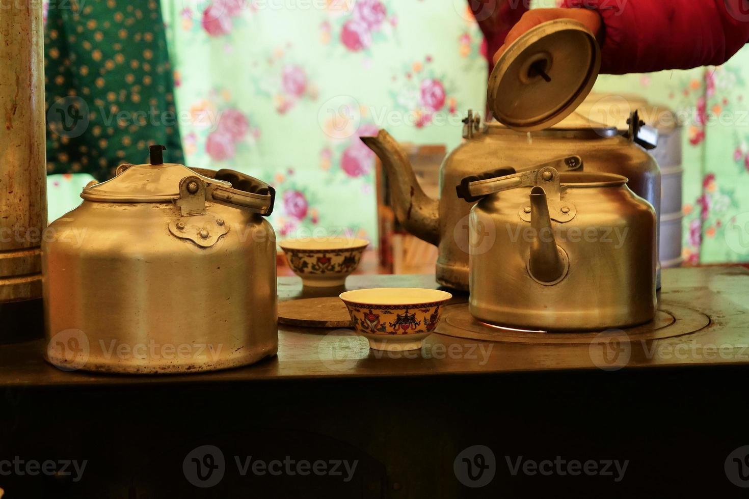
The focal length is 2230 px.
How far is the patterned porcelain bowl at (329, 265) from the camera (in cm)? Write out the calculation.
Endpoints: (278, 243), (368, 243)
True size ≈ 10.8 cm
Size in the image = 368 − 278 = 90 px
Depth = focal length × true size ÷ size in the image = 2230 × 10.8 ÷ 90 = 267.6 cm
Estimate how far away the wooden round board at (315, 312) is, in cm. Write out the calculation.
Endpoints: (277, 312), (348, 312)
True size ≈ 7.9 cm
Size in the image = 348 − 277 = 71 px
Depth = focal length × true size ÷ size in the image = 2230 × 7.9 ÷ 71 = 248.1 cm
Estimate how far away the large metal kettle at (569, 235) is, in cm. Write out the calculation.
Endpoints: (468, 242), (657, 242)
True size ≈ 20.2 cm
Size in the image = 657 − 468 = 189 px
Depth = focal length × true size ÷ size in the image = 2230 × 20.2 ÷ 189 = 238.3 cm
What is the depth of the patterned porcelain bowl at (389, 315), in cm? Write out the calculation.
Endpoints: (339, 298), (451, 298)
True size ≈ 11.6 cm
Size in the image = 451 − 339 = 112 px
Depth = focal length × true size ÷ size in the image = 2230 × 11.6 ÷ 112 = 231.0 cm
